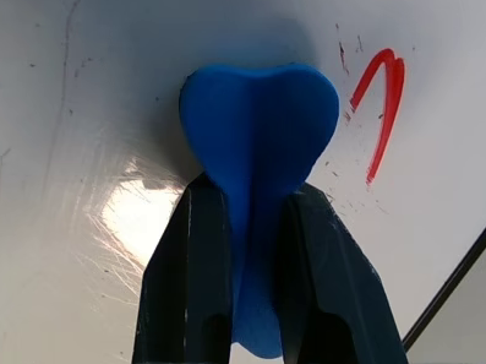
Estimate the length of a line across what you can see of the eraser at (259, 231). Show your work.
Actual size ≈ 6.9 cm
Edge pixels: (259, 69), (259, 357)
Apparent size = 357 - 69 = 288 px
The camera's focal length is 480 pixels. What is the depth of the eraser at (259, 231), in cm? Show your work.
Depth = focal length · actual size / apparent size = 480 · 6.9 / 288 = 11.5 cm
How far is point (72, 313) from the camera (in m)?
0.144
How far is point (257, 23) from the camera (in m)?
0.112
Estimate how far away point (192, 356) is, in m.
0.071
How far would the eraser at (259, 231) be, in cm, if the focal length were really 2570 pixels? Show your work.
Depth = focal length · actual size / apparent size = 2570 · 6.9 / 288 = 61.6 cm
